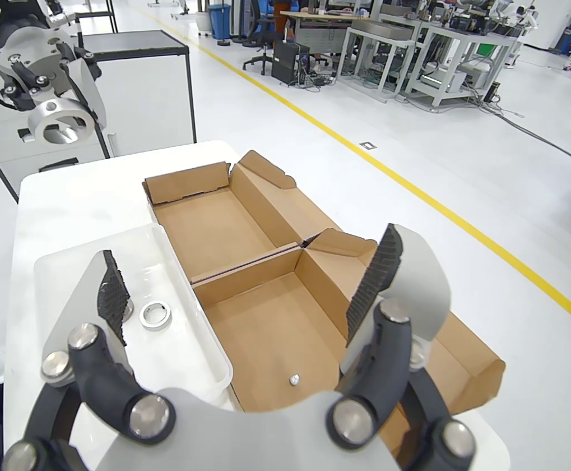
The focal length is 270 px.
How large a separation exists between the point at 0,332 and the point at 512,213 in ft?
10.044

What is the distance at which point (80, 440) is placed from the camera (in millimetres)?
299

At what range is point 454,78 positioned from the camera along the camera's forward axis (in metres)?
3.348

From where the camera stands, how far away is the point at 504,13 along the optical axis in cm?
325.0

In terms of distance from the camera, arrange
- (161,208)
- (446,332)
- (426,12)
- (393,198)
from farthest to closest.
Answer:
(426,12)
(393,198)
(161,208)
(446,332)

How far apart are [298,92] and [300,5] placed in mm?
1583

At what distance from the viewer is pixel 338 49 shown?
3.879 meters

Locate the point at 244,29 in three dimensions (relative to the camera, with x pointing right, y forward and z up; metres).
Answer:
(-0.806, 4.967, 3.912)

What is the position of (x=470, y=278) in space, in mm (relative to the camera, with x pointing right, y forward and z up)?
(1005, 1548, -240)

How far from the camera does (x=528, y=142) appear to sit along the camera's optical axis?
307.7cm

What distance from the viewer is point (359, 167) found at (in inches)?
86.77

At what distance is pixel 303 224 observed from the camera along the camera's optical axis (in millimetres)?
593

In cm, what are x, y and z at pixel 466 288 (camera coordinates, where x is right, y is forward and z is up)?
(95.2, 150.2, -28.4)

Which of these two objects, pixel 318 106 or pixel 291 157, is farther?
pixel 318 106

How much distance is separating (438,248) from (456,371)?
4.384 ft

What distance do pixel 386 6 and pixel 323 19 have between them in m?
1.018

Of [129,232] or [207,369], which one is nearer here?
[207,369]

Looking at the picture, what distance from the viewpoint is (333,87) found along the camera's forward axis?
11.815ft

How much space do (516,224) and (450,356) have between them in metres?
1.941

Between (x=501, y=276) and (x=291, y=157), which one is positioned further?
(x=291, y=157)

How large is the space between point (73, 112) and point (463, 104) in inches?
175.62

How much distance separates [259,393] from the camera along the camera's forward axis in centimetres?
38.0

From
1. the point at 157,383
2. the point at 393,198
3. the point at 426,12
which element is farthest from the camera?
the point at 426,12
